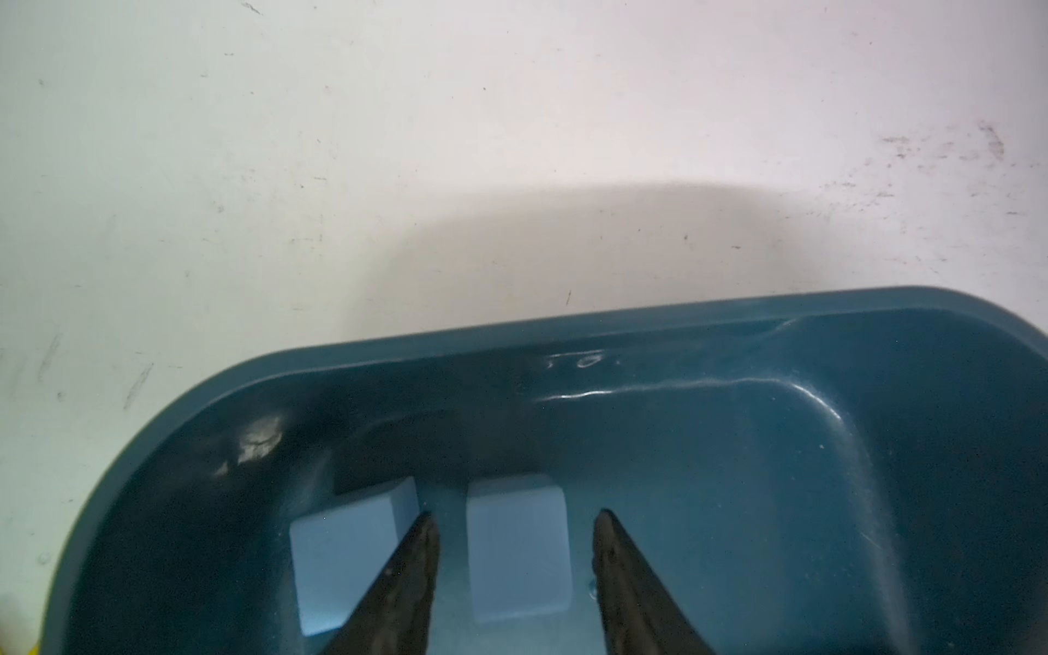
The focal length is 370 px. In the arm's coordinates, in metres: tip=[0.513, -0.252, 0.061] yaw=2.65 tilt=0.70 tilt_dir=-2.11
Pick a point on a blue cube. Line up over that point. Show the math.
Blue cube: at (519, 556)
Where the gripper would land: (516, 514)
Error right in the image ≈ 0.001 m
Error up in the image ≈ -0.011 m
Image right, in the arm's axes = (cos(yaw), sin(yaw)) = (cos(2.65), sin(2.65)) = (-0.882, 0.472)
Image up, in the arm's axes = (-sin(yaw), cos(yaw)) = (-0.472, -0.882)
Move = error right · image right + error up · image up = 0.001 · (-0.882, 0.472) + (-0.011) · (-0.472, -0.882) = (0.004, 0.010) m
New position = tip + move = (0.513, -0.252) + (0.004, 0.010) = (0.517, -0.242) m
Distance to move = √(0.004² + 0.010²) = 0.011 m
Lined up before the move (within 0.02 m)? 0.011 < 0.02, so yes
